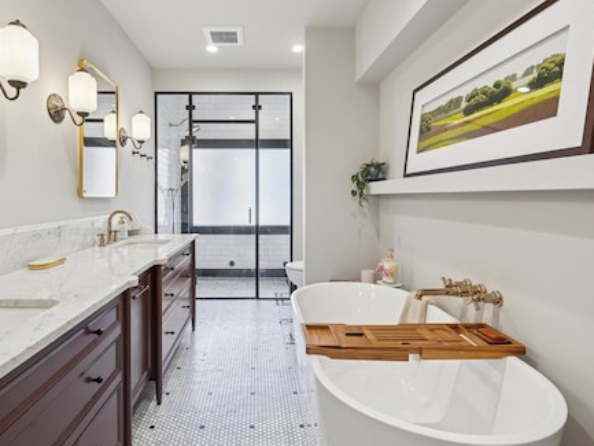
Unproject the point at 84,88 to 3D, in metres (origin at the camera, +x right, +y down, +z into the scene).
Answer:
(-1.34, -0.84, 1.92)

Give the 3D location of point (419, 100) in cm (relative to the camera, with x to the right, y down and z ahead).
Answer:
(78, -81, 227)

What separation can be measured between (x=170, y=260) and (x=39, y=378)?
145 cm

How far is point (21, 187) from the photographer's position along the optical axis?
1.60 meters

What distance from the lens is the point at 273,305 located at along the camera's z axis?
13.5 ft

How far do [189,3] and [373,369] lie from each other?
289cm

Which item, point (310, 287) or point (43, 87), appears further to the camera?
point (310, 287)

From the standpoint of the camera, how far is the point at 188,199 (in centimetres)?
445

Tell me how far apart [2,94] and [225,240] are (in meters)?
3.38

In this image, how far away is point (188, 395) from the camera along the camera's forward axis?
2242 millimetres

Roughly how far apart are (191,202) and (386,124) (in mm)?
2757

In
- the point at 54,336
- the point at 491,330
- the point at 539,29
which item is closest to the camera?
the point at 54,336

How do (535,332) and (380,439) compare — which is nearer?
(380,439)

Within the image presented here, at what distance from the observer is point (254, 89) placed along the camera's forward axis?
4016 mm

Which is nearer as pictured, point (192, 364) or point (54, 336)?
point (54, 336)

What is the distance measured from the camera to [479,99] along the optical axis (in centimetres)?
166

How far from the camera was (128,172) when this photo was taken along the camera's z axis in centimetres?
312

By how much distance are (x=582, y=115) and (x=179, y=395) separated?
97.4 inches

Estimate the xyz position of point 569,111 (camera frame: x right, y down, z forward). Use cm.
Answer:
(86, -36, 117)

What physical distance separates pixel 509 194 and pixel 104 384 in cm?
184

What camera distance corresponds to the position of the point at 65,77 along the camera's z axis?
1.95 metres

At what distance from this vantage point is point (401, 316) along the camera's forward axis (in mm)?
2025

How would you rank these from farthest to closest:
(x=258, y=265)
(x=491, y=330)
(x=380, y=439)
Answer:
(x=258, y=265), (x=491, y=330), (x=380, y=439)
